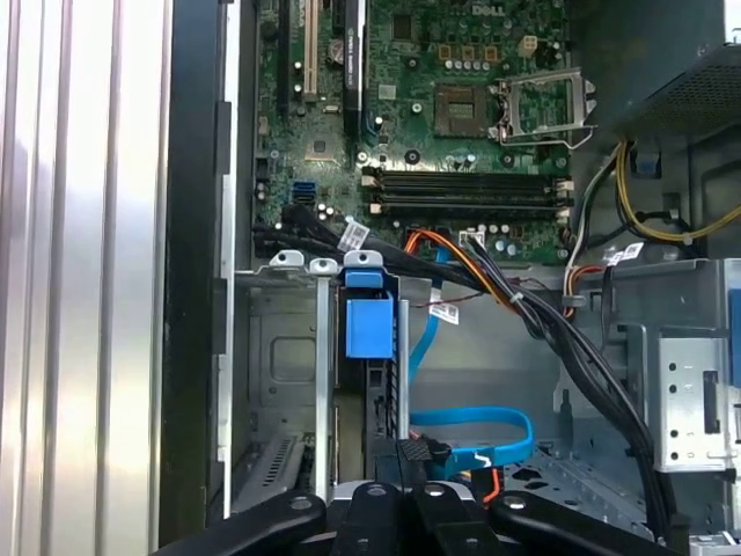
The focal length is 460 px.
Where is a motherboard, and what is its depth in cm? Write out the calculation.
Location: (387, 95)
Edges: (257, 132), (558, 132)
Apparent size = 558 - 257 = 301 px
Actual size ≈ 22.5 cm
Depth = focal length · actual size / apparent size = 460 · 22.5 / 301 = 34.4 cm
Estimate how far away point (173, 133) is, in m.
0.188
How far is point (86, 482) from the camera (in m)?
0.345
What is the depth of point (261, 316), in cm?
35.6
